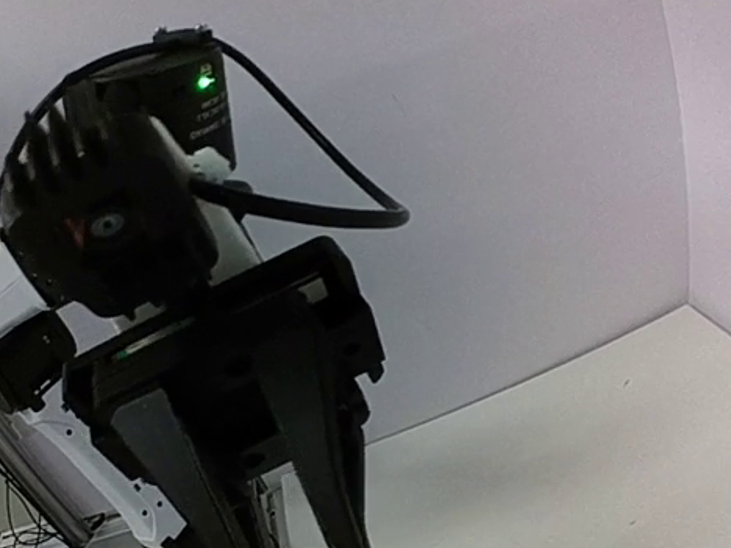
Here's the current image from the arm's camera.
the point at [397, 397] depth (from camera) (cm): 73
camera-to-point at [416, 274] distance (cm): 66
closest between the point at [264, 189] and the point at [441, 355]: point at [264, 189]
closest to lens, the point at [163, 339] or the point at [91, 512]: point at [163, 339]
spatial distance the point at [163, 339] to the point at [397, 397] (cm): 60
the point at [441, 355] ↔ the point at [91, 512] distance (cm): 59
camera-to-point at [77, 63] distance (cm): 48
Distance (the point at [416, 274], the point at [264, 189]) (cm): 21
